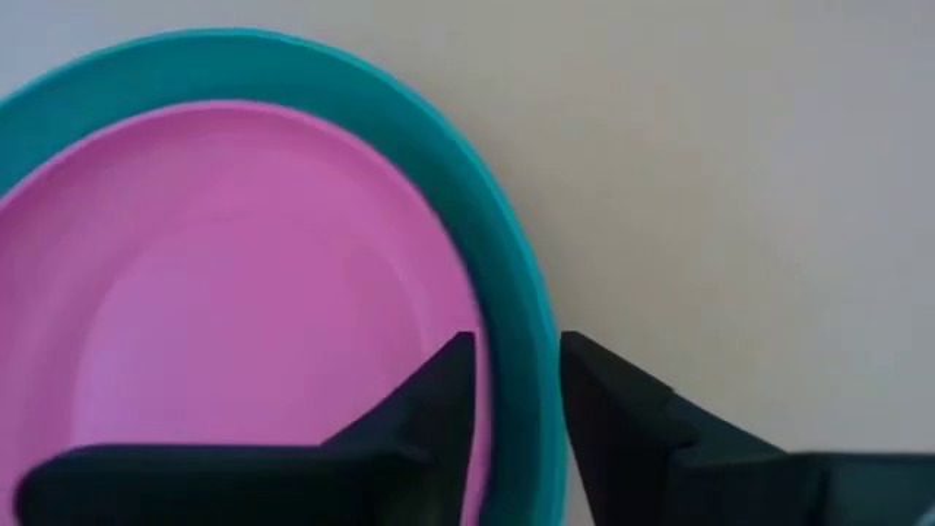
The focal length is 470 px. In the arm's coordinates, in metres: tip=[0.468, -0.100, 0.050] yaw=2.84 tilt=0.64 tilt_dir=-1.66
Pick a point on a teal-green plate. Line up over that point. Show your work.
Teal-green plate: pixel (519, 294)
Going straight down, the gripper lands at: (521, 358)
Gap right in the image ~ 0.000 m
Gap up in the image ~ 0.017 m
Image right, in the arm's axes = (cos(yaw), sin(yaw)) = (cos(2.84), sin(2.84)) = (-0.955, 0.297)
Image up, in the arm's axes = (-sin(yaw), cos(yaw)) = (-0.297, -0.955)
Move = gap right * image right + gap up * image up = 0.000 * (-0.955, 0.297) + 0.017 * (-0.297, -0.955) = (-0.005, -0.016) m
New position = tip + move = (0.468, -0.100) + (-0.005, -0.016) = (0.463, -0.116) m
Length of the move = sqrt((-0.005)**2 + (-0.016)**2) = 0.017 m
Already lined up (within 0.02 m)? 0.017 < 0.02, so yes
